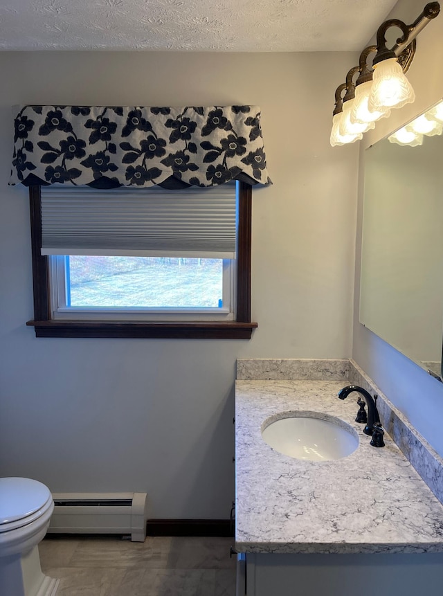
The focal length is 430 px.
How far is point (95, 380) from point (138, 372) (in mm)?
212

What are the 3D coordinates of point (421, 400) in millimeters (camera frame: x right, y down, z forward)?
(610, 313, 1317)

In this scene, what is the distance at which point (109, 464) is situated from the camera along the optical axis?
85.1 inches

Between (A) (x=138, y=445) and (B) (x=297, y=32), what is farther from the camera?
(A) (x=138, y=445)

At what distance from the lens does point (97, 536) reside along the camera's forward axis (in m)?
2.15

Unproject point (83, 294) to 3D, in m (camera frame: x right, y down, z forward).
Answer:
(-0.68, -0.02, 2.12)

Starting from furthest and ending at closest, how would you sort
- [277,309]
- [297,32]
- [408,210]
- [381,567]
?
[277,309] > [297,32] > [408,210] > [381,567]

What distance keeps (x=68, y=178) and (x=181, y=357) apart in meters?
0.96

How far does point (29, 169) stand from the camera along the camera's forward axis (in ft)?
6.17

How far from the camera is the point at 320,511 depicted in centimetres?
110

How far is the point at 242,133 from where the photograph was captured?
1.87 m

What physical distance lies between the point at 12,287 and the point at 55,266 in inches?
8.6

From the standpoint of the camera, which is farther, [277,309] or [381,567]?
[277,309]

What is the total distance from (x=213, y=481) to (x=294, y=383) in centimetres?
66

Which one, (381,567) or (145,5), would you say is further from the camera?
(145,5)

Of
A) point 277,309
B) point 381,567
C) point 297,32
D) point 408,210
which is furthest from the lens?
point 277,309

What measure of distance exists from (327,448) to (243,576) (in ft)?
2.20

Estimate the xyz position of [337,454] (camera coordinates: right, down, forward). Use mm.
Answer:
(426, 575, 1585)

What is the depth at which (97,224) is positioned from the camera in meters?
1.98

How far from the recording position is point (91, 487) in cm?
217

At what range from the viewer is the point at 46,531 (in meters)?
1.75

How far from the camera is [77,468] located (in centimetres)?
217

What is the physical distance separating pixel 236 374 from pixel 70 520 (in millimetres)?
1096
